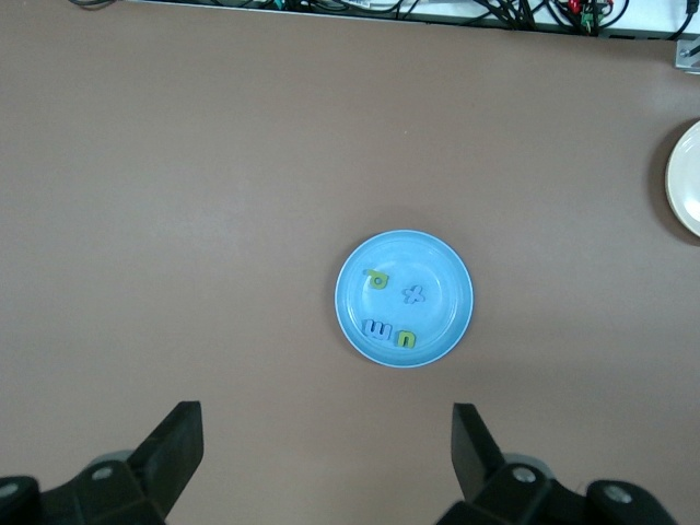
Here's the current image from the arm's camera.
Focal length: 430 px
| measured depth of the spot at <376, 221> | 64.0 cm. |
| the spot at <171, 310> depth from viewpoint | 63.9 cm. |
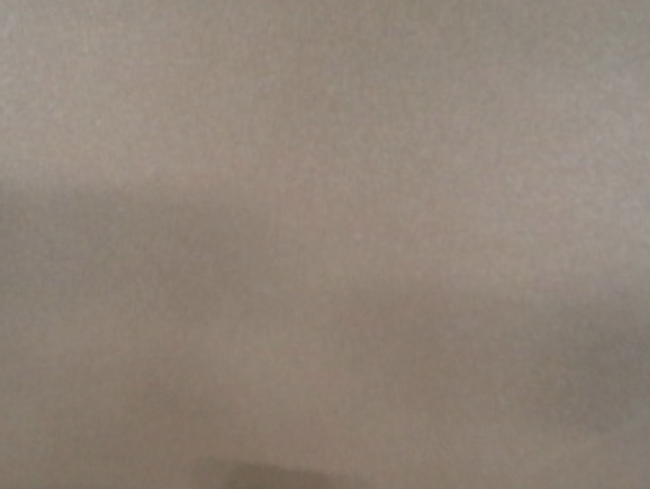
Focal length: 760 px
| measured depth of the spot at <578, 271> | 16.5 cm. |
| the spot at <51, 468> depth from viewpoint | 16.7 cm. |
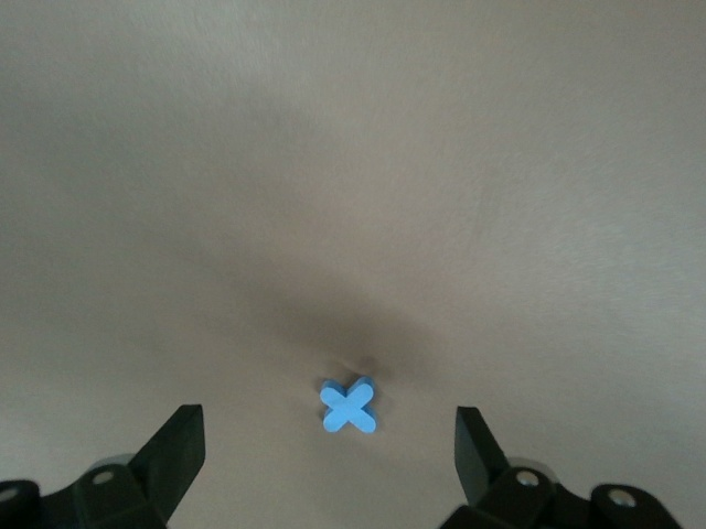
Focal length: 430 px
| measured depth of the spot at <352, 287> | 18.9 cm. |
| the spot at <375, 31> depth from viewpoint | 17.0 cm. |
